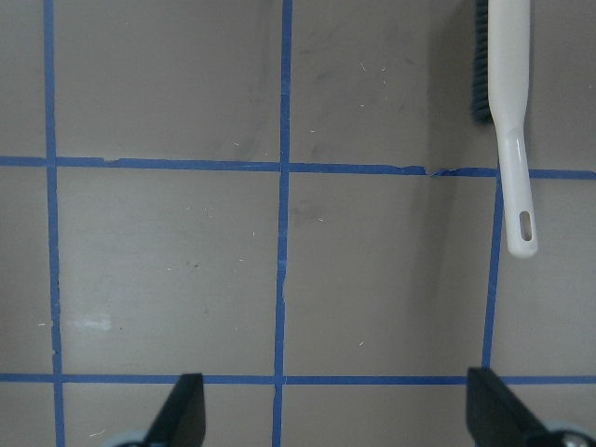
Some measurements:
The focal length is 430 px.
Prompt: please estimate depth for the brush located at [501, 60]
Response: Approx. 406 mm

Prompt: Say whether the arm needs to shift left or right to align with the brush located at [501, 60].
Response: Right

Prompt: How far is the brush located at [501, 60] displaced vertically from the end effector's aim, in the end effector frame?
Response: Up 186 mm

